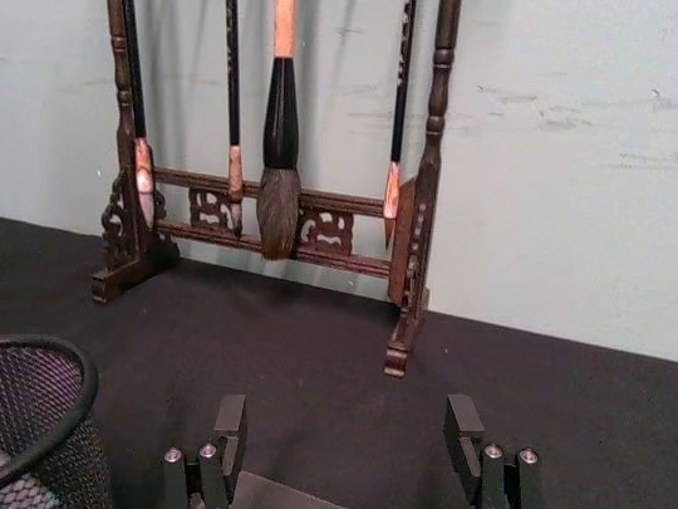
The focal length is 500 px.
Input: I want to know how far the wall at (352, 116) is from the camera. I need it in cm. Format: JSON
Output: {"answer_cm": 39.1}
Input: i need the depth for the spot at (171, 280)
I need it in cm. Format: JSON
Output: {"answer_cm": 44.9}
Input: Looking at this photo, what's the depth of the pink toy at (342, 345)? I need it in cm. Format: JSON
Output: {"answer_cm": null}
